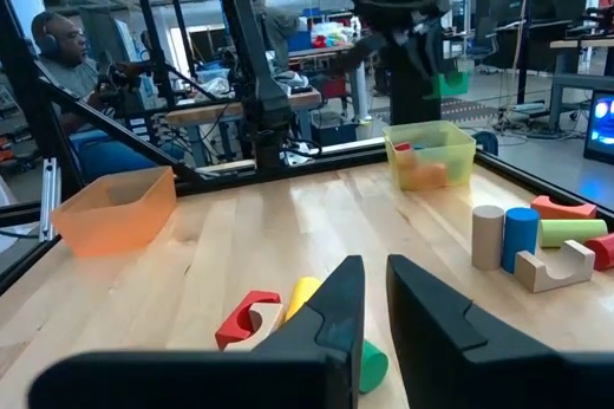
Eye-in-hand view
1. From the jaws, how far left or right is the blue cylinder? Use mm.
167 right
